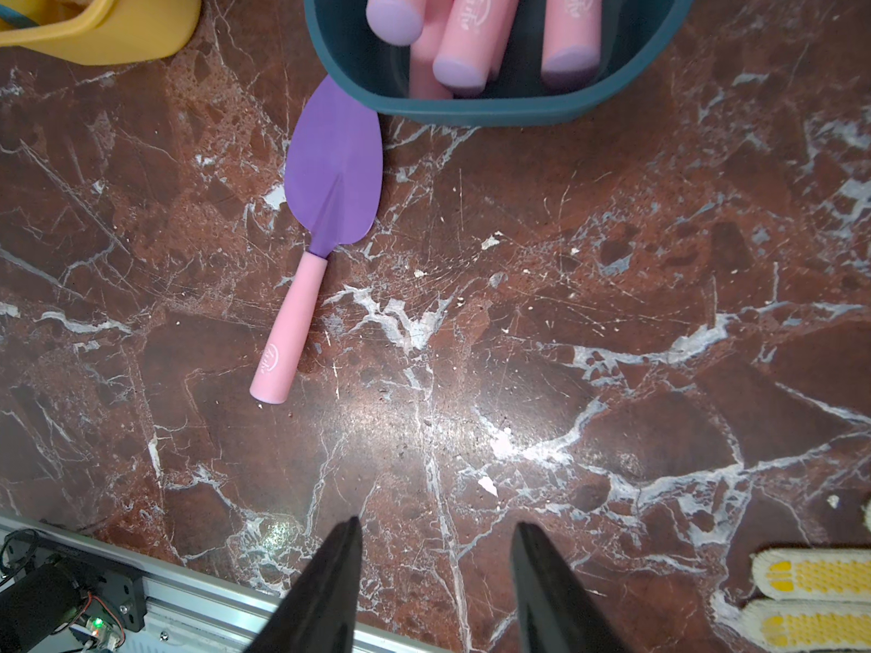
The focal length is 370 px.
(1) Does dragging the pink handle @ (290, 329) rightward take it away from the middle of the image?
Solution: no
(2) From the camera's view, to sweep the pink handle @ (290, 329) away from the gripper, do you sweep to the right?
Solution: no
